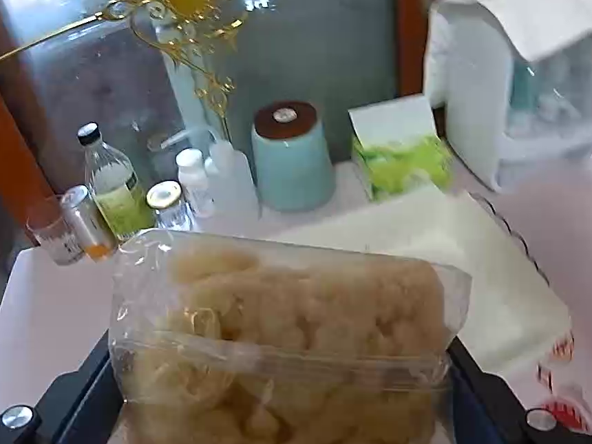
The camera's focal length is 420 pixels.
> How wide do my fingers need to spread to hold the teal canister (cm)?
10.0
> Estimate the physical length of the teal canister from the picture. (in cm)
15.3
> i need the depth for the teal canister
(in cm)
55.5
